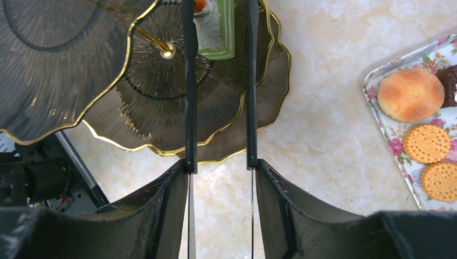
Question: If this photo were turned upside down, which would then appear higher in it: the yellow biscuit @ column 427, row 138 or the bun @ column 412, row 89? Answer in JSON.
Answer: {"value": "the yellow biscuit"}

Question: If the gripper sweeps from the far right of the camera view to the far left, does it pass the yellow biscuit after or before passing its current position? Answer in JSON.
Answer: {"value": "before"}

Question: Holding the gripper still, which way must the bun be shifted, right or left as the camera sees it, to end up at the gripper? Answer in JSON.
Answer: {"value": "left"}

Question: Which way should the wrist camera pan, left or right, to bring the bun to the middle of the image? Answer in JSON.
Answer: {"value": "right"}

